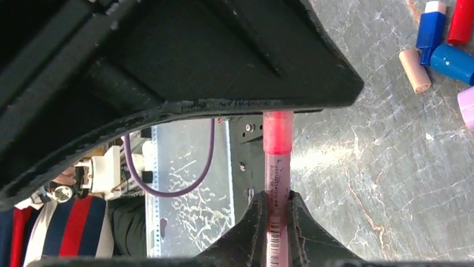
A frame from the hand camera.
Q: What depth would a depth sensor at the camera report for the blue marker located at <434, 17> (cm)? Digits only.
A: 21
Q: Give me the longest visible dimension of the blue marker located at <434, 17>. (Unit: cm) Digits only.
A: 4
Q: More than 4 cm wide: is that true of the blue marker located at <434, 17>? Return a boolean.
A: False
